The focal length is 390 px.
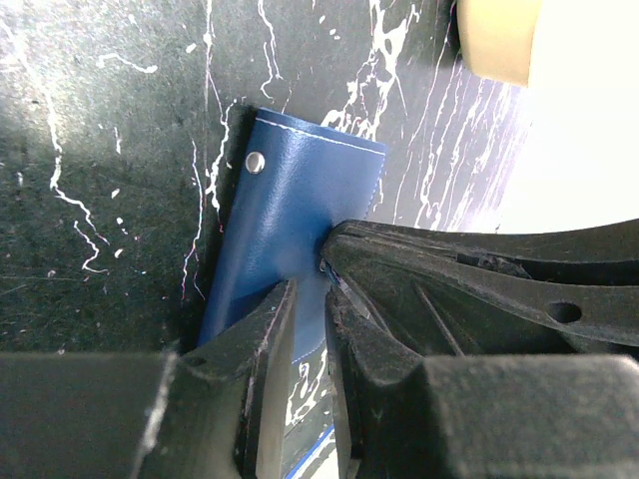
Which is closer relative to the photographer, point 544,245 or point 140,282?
point 140,282

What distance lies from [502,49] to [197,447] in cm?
22.5

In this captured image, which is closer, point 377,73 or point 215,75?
point 215,75

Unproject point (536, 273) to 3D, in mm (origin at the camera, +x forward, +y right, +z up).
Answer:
(134, 78, -11)

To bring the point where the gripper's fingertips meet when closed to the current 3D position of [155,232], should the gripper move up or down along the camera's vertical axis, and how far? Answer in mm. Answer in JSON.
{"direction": "up", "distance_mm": 22}

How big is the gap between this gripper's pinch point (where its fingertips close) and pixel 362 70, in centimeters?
9.2

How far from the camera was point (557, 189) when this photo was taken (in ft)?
2.028

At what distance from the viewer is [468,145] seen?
0.337m

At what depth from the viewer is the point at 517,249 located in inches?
5.34

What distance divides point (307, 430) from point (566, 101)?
57.6cm

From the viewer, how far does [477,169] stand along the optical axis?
0.401 m

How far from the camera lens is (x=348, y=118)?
165 mm

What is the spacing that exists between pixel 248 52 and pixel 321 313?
4.48 inches

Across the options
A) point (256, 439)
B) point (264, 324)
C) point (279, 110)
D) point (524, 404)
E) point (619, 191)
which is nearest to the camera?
point (524, 404)

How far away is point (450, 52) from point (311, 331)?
17.6 cm

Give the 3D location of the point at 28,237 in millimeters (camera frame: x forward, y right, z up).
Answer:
(82, -60, 1)

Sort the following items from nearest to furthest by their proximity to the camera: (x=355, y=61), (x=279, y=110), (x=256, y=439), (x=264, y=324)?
(x=256, y=439) → (x=264, y=324) → (x=279, y=110) → (x=355, y=61)

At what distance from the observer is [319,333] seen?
0.616ft

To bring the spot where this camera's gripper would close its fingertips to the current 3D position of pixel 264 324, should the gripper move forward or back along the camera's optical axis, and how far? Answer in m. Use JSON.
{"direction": "back", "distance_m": 0.048}

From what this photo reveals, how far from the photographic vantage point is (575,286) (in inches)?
4.57

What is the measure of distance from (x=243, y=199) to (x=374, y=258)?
0.053 meters

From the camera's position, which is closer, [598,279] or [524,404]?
[524,404]

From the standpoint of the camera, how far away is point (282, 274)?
0.141 metres

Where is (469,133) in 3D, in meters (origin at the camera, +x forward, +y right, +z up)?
(0.322, 0.130, 0.090)

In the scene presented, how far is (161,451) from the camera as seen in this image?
3.6cm

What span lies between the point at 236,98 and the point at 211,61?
1.4cm

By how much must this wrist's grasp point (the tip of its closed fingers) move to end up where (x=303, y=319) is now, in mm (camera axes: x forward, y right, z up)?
(18, -2, -14)
